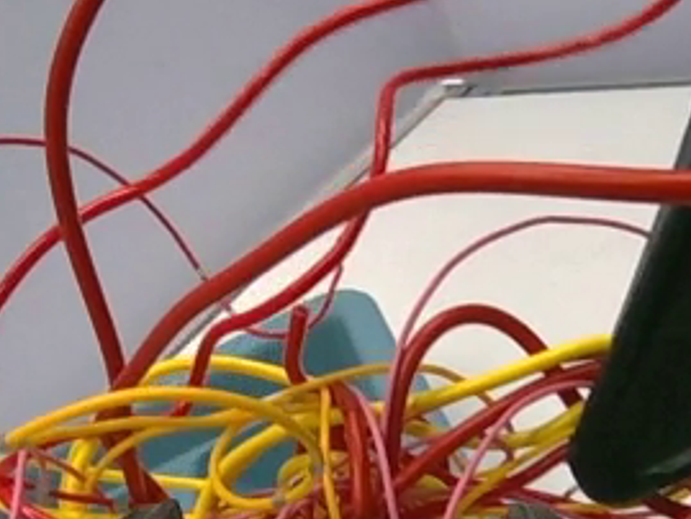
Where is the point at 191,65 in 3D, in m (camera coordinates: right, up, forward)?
(-0.118, 0.146, 0.810)

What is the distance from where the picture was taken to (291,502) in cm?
16.6

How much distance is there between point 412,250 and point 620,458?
1.945ft

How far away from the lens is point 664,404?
153 millimetres

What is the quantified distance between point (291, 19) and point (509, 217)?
276mm

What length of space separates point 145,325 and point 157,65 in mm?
197

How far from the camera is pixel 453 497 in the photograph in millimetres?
159

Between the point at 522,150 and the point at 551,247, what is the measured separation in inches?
6.00

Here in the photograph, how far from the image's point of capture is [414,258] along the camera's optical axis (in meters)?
0.735

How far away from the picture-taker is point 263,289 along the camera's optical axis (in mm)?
791

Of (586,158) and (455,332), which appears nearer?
(455,332)

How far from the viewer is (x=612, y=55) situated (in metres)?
0.873

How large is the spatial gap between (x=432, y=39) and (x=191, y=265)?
34.3cm

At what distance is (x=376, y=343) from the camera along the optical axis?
1.620 ft

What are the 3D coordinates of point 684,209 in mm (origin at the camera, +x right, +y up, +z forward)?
(49, 7, 147)

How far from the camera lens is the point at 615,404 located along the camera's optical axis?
0.508 feet

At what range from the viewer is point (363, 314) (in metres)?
0.517

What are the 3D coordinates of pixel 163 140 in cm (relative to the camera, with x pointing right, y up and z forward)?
(-13.9, 8.9, 79.9)

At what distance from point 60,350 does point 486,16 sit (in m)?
0.486
